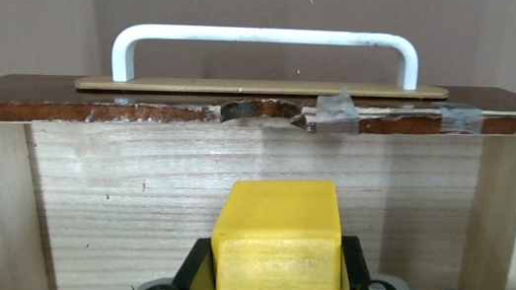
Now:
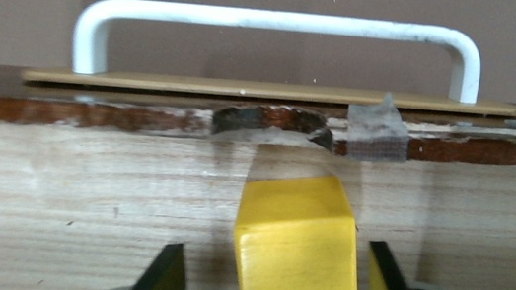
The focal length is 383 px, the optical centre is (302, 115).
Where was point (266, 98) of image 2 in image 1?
[258, 93]
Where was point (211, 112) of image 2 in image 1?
[220, 107]
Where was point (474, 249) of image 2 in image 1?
[427, 202]
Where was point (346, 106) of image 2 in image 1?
[316, 97]
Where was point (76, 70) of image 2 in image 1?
[115, 79]
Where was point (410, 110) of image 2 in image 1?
[365, 98]
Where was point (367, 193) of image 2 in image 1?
[341, 162]
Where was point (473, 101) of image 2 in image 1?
[413, 88]
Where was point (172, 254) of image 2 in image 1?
on the gripper
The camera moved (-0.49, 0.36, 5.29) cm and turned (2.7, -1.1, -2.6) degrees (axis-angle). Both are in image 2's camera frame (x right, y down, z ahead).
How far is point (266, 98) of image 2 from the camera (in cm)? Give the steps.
In image 1: (258, 93)
Lens distortion: small
Without the rotation = (258, 93) rotated by (-2.7, 1.1, 2.6) degrees = (266, 109)
Shift in y = 109 - 98 = 11 px
Pixels from centre = 109 - 115 = -6 px
Depth = (focal length * move down - pixels from centre * move ahead) / shift = (383 * 0.36 - (-6) * 5.29) / 11 = (137.88 - (-31.74)) / 11 = 169.62 / 11 = 15.4 cm
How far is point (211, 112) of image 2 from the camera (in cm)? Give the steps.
In image 1: (220, 107)
Lens distortion: small
Without the rotation = (220, 107) rotated by (-2.7, 1.1, 2.6) degrees = (228, 122)
Shift in x = 228 - 211 = 17 px
Pixels from centre = 228 - 302 = -74 px
Depth = (focal length * move right - pixels from centre * move ahead) / shift = (383 * (-0.49) - (-74) * 5.29) / 17 = (-187.67 - (-391.46)) / 17 = 203.79 / 17 = 12.0 cm
